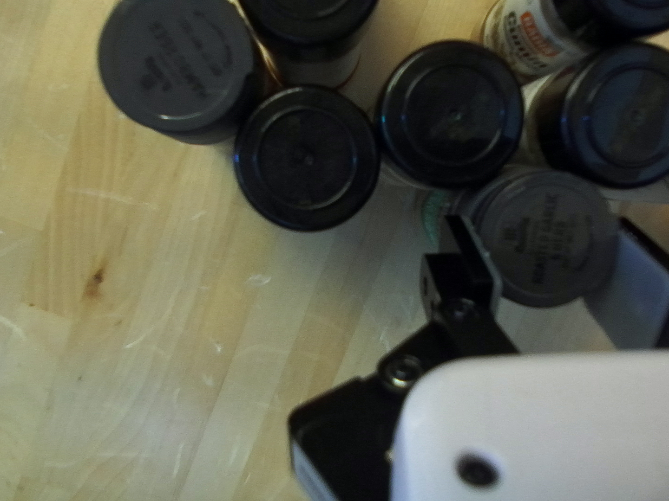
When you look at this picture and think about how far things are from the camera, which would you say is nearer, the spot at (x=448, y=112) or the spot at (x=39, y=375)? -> The spot at (x=448, y=112) is nearer the lens.
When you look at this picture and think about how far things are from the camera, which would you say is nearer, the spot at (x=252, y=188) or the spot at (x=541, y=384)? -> The spot at (x=541, y=384) is nearer the lens.
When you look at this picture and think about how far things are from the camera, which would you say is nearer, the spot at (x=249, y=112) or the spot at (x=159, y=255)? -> The spot at (x=249, y=112) is nearer the lens.
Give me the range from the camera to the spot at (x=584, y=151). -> I'd say 0.149m.
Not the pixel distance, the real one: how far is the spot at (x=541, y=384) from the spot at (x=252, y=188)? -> The distance is about 0.100m.
